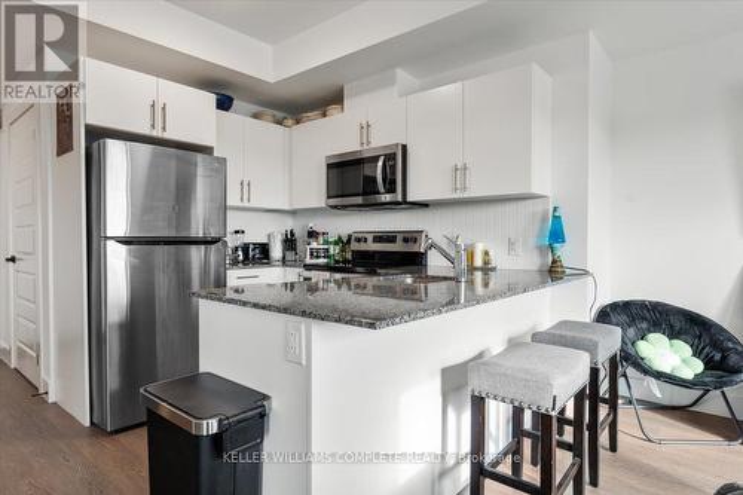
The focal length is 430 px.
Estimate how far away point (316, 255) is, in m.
3.727
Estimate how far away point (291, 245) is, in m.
4.203
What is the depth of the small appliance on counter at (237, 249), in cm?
382.8
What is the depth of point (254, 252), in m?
3.950
